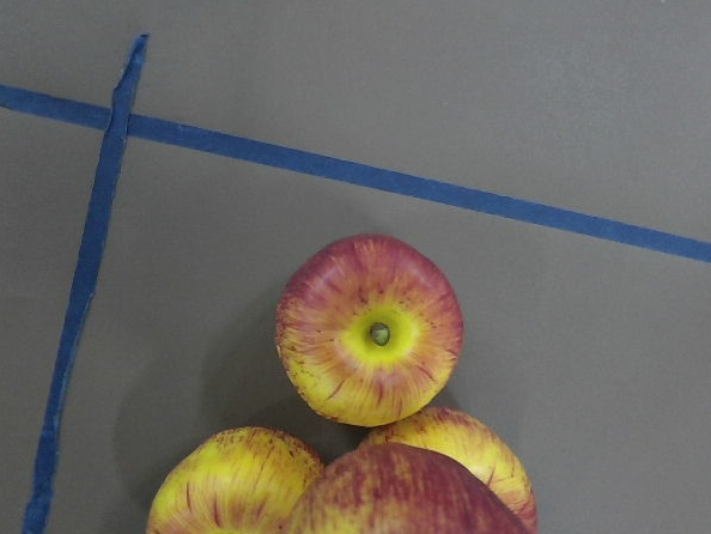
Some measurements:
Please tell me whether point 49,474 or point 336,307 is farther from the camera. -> point 49,474
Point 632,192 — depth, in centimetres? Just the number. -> 26.3
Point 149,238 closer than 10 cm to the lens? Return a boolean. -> False
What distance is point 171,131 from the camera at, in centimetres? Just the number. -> 23.9
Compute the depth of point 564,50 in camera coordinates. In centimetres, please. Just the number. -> 26.1
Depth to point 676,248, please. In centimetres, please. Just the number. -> 26.6
